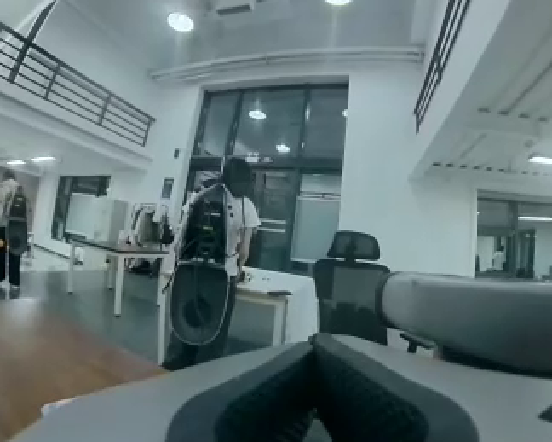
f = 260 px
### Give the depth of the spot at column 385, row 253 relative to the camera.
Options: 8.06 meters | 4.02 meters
4.02 meters

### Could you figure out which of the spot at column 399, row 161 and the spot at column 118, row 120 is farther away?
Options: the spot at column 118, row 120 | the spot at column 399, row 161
the spot at column 118, row 120

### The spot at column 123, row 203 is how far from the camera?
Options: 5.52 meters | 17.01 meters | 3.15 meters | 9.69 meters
5.52 meters

